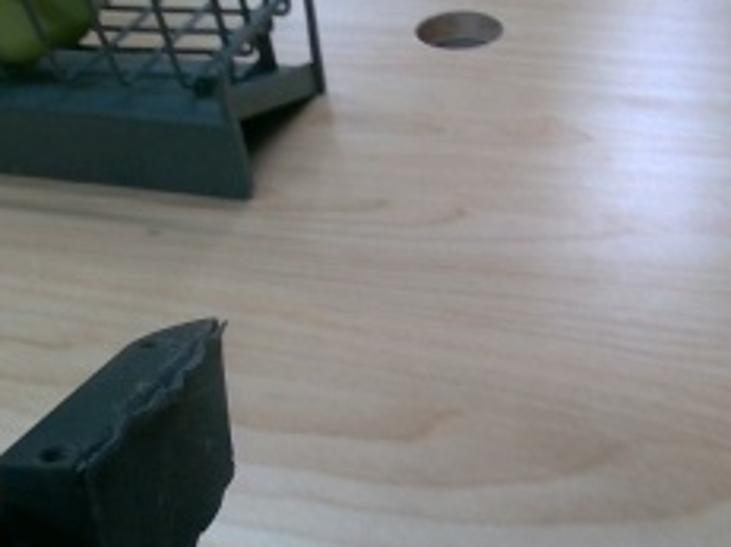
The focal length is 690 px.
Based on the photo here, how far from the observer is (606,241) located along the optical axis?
25.3 cm

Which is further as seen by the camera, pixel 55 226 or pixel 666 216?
pixel 55 226

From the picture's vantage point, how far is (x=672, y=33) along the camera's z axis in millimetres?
364

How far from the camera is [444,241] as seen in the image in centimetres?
26.6

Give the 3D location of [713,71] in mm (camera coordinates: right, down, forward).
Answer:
(174, -101, 330)

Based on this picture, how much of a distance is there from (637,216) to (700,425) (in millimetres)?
97

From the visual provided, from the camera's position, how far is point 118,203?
30.8 centimetres

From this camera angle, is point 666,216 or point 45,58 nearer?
point 666,216

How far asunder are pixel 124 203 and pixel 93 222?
0.015 metres

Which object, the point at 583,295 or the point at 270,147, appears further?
the point at 270,147

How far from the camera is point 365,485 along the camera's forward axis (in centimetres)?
19.6

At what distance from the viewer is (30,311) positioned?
0.268 m

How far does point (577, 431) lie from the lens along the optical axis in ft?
0.646

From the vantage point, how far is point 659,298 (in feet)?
0.751

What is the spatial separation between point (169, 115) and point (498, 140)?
139 millimetres

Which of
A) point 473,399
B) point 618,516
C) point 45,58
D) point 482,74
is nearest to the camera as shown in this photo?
point 618,516

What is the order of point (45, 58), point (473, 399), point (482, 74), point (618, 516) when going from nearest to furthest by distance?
point (618, 516)
point (473, 399)
point (45, 58)
point (482, 74)

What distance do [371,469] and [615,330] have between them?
0.093 meters

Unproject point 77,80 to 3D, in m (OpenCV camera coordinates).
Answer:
(-0.115, -0.078, 0.298)

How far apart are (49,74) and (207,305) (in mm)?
126

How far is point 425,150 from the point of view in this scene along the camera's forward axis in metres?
0.312

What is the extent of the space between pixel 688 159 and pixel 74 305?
252 millimetres

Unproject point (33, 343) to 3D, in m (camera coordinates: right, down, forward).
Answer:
(-0.116, 0.025, 0.256)
